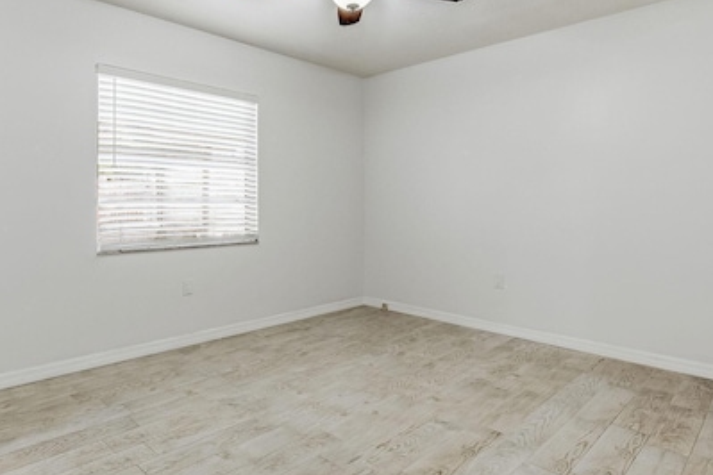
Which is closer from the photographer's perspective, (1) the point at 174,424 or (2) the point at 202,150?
(1) the point at 174,424

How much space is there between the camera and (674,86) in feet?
11.1

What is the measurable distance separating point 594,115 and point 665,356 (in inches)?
68.2

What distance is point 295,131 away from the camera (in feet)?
14.7

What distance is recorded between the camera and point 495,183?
169 inches

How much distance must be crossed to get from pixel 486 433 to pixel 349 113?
135 inches

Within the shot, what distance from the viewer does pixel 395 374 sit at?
3287mm

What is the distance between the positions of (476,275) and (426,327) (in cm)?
63

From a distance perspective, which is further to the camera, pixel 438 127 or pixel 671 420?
pixel 438 127

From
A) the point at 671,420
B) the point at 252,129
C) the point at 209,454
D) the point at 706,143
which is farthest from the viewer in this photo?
the point at 252,129

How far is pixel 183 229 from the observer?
144 inches

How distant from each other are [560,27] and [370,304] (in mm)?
3111

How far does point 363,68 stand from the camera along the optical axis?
15.7 ft

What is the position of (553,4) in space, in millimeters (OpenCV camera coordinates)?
(1338, -1619, 3360)

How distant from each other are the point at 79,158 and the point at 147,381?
1514 mm

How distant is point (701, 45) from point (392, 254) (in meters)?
2.95

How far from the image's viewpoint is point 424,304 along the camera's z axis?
485 centimetres

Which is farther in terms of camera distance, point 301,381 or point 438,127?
point 438,127

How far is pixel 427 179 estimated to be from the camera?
15.5ft

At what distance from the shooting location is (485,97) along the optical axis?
14.1 feet

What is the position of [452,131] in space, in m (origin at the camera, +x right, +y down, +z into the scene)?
(0.87, -1.00, 4.52)

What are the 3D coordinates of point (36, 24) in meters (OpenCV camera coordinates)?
(-2.02, -1.34, 2.75)

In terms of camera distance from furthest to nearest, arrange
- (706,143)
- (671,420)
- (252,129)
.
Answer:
(252,129) → (706,143) → (671,420)
